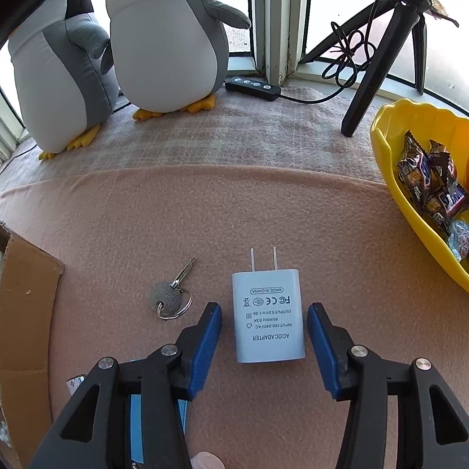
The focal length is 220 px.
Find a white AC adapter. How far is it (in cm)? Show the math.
Pixel: (265, 297)
Edges: (233, 306), (301, 302)
Size in the image = sqrt((301 - 233)^2 + (306 - 302)^2) = 68 px
Physical size: about 3.4 cm
Distance = focal length * physical size / size in the image = 220 * 3.4 / 68 = 11.0 cm
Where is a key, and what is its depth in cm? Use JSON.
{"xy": [167, 295], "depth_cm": 12.9}
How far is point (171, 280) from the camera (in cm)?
13.5
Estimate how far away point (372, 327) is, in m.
0.123
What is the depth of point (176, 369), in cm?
6.9
